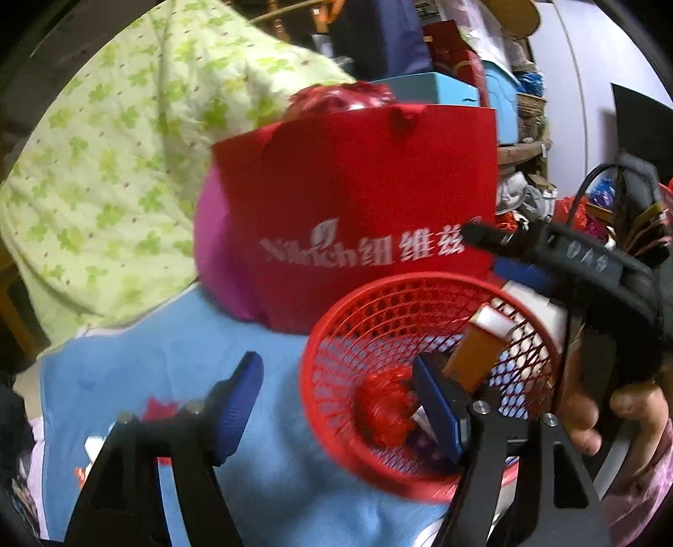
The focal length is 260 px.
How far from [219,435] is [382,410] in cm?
21.9

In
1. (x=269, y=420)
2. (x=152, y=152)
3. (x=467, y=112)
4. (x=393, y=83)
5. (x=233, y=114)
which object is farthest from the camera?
(x=152, y=152)

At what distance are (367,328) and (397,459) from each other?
0.158 metres

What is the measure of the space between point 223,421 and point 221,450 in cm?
1.0

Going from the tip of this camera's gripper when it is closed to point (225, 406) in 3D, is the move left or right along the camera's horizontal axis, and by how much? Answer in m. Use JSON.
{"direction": "left", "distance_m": 0.037}

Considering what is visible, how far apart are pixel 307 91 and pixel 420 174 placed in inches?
12.93

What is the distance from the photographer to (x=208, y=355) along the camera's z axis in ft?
1.407

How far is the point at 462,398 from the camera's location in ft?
0.256

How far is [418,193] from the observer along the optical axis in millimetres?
234

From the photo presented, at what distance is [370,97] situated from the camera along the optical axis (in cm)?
37.3

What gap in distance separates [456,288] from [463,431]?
0.240 m

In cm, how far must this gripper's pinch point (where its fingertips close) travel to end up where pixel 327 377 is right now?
11.8

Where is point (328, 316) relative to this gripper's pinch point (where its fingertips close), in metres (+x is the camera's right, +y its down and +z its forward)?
(-0.006, -0.007, 0.120)

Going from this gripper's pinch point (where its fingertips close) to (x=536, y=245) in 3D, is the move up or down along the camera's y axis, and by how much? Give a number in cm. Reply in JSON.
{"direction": "up", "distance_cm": 5.8}

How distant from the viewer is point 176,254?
30.64 inches

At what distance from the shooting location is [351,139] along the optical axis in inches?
7.90

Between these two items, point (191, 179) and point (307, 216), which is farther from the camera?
point (191, 179)

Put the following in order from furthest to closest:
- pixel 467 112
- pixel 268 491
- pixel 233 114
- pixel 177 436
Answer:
1. pixel 233 114
2. pixel 268 491
3. pixel 467 112
4. pixel 177 436

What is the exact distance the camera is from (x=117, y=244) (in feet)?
2.247

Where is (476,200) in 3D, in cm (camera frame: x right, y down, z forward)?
(15.4, -9.6, 23.9)

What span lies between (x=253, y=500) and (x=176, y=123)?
2.957ft

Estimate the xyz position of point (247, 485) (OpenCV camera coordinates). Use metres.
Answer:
(-0.103, 0.231, 0.224)

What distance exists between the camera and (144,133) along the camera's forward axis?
0.630m

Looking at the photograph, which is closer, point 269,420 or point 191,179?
point 269,420

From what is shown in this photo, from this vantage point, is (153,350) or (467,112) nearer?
(467,112)

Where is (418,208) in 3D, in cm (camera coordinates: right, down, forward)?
(8.5, -8.1, 24.5)

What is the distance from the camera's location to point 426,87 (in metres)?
0.386
